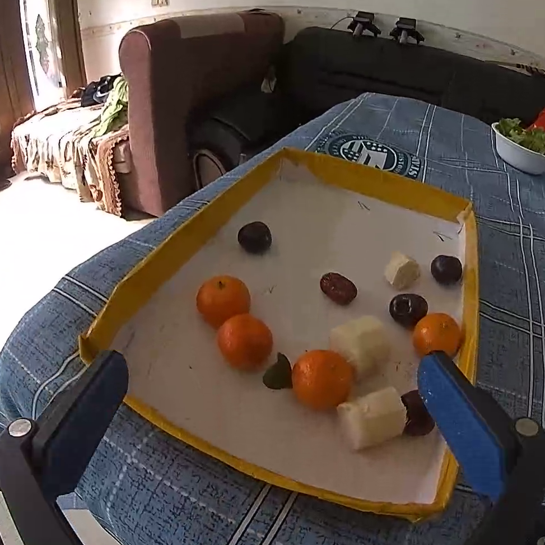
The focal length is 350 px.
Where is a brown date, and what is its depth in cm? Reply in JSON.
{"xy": [335, 285], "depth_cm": 26.1}
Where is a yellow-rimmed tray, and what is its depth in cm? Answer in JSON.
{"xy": [335, 214], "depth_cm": 35.7}
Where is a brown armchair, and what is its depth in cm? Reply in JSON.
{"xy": [180, 63], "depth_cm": 119.0}
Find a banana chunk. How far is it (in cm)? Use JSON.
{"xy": [373, 419], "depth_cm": 16.6}
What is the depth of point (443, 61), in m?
1.27
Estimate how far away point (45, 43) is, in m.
2.10
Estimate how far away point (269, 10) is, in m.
1.68
